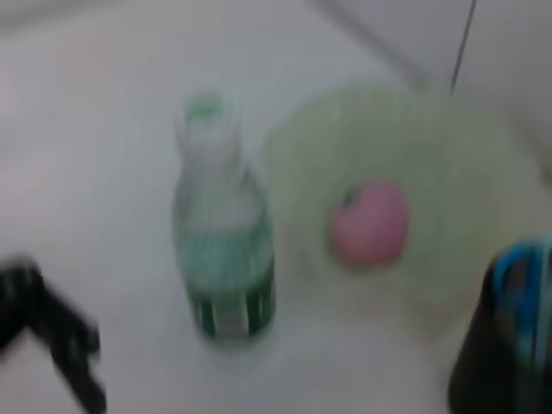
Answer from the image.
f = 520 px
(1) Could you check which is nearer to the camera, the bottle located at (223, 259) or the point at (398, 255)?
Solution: The bottle located at (223, 259).
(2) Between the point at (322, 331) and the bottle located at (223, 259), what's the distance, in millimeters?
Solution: 134 millimeters.
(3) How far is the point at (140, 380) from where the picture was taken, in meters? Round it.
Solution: 0.37 meters.
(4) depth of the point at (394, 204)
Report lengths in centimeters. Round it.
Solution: 42 centimeters.
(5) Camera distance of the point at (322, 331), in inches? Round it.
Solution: 16 inches.
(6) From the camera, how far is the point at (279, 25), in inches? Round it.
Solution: 28 inches.
